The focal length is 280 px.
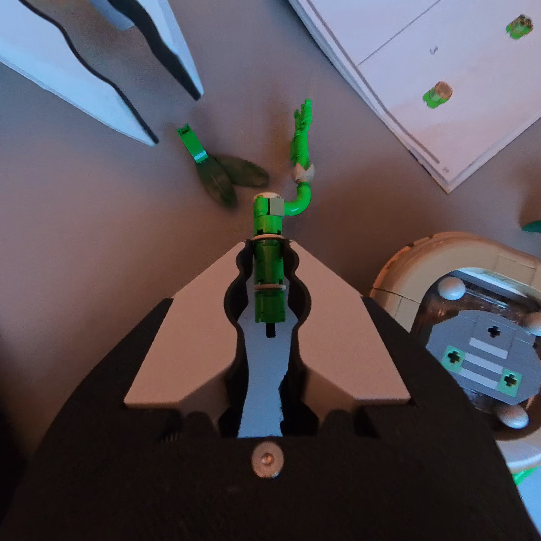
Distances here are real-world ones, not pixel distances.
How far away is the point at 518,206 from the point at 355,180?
10.3 cm

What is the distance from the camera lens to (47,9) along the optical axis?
7.19 inches

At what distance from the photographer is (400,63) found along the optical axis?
0.177 meters

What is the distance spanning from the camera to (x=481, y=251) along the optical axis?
0.116 meters

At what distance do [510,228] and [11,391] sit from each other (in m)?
0.318

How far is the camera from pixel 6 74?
0.180m

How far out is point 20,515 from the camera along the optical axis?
0.048 meters

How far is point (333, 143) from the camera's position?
0.578ft

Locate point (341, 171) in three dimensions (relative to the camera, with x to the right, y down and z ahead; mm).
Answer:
(45, -63, 175)

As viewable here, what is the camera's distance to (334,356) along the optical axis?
0.245ft

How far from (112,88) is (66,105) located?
0.306 feet

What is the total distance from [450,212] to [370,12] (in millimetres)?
137

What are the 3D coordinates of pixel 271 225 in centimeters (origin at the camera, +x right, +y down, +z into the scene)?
(0.1, -2.3, 14.5)

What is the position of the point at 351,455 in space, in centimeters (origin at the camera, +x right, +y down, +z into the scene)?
(1.5, 3.4, 5.1)

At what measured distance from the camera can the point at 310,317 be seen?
0.087 meters

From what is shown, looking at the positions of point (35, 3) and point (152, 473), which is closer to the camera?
point (152, 473)

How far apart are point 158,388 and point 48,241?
6.28 inches

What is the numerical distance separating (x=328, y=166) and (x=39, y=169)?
183 millimetres

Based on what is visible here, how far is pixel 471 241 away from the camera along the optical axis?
117 mm

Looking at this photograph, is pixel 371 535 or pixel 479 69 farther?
pixel 479 69

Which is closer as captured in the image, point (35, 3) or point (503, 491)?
point (503, 491)
